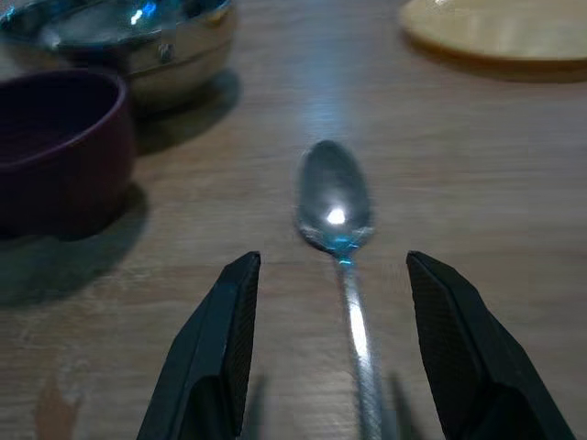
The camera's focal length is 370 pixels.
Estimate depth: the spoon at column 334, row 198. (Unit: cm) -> Approx. 19.4 centimeters.
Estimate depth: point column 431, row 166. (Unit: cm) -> Approx. 21.8 centimeters.
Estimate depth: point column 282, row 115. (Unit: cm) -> Approx. 26.9 centimeters.
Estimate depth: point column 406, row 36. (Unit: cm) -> Approx. 35.0 centimeters.
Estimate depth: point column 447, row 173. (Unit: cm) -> Approx. 21.2 centimeters.
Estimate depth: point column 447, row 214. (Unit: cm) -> Approx. 19.0 centimeters.
